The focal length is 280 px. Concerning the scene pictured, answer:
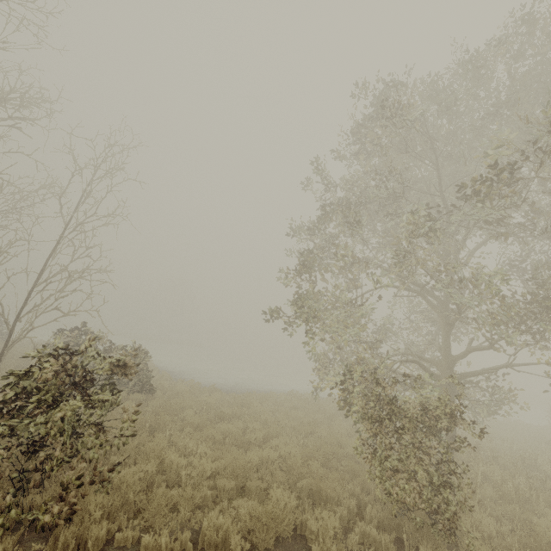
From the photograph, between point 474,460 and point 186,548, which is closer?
point 186,548

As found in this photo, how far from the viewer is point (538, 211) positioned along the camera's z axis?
8398 millimetres

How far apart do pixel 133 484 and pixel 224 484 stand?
181 cm

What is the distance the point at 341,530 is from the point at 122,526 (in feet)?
13.0

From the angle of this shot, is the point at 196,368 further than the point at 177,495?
Yes

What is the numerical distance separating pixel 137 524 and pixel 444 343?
10.5 metres

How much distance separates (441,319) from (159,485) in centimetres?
1034

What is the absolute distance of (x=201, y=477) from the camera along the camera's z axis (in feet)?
20.3

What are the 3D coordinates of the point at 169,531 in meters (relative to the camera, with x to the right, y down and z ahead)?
(-1.70, 4.09, 4.39)

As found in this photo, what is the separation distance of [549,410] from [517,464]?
19431 mm

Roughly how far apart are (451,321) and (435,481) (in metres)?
5.65

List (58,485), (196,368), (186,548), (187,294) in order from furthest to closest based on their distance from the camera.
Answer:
(187,294) > (196,368) > (58,485) > (186,548)

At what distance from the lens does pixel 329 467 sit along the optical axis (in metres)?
7.92

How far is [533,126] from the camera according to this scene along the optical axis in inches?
224

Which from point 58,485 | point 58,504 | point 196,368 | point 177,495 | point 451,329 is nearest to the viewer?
point 58,504

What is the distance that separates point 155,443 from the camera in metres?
6.69

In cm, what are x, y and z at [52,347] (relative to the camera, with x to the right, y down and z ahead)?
(-897, 290, 1110)

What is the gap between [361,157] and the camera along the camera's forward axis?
979 centimetres

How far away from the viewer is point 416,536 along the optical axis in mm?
5113

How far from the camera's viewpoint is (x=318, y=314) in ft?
28.3
